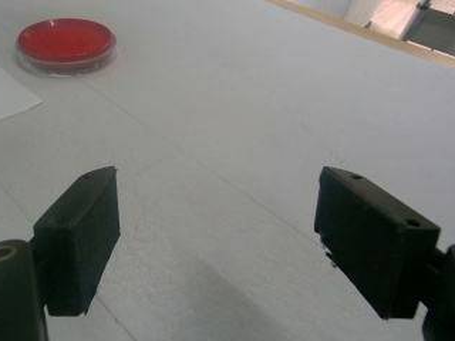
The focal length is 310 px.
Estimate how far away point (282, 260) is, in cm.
14.8
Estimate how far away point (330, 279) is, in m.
0.144
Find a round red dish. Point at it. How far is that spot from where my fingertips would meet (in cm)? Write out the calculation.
Where the fingertips would meet: pixel (214, 188), depth ~ 11.2 cm
Round red dish: pixel (63, 46), depth ~ 25.0 cm
Forward = object depth - fingertip depth = 25.0 - 11.2 = 13.8 cm
Right of the fingertips ~ -11.2 cm
Down from the fingertips ~ -10.7 cm
Total distance = sqrt(forward**2 + right**2 + down**2) = sqrt(13.8**2 + (-11.2)**2 + (-10.7)**2) = 20.7 cm
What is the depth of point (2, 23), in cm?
29.7
